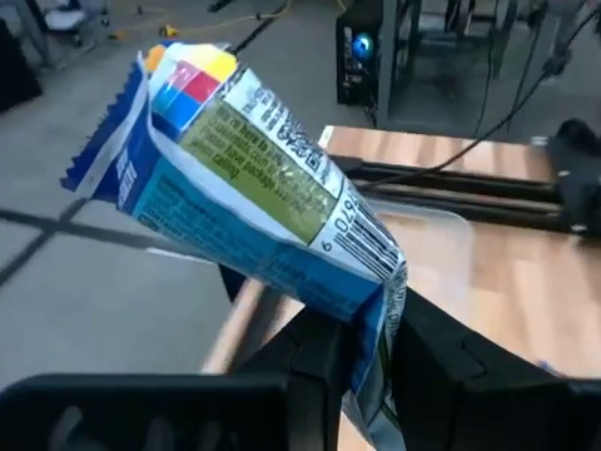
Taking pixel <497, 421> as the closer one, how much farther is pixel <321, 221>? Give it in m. 0.030
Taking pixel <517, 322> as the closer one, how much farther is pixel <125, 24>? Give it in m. 3.746
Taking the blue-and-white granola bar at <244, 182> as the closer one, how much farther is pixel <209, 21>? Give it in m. 3.970
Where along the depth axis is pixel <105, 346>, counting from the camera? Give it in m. 1.441
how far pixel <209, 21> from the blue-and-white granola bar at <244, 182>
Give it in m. 4.524
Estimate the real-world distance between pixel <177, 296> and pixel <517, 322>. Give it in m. 1.383
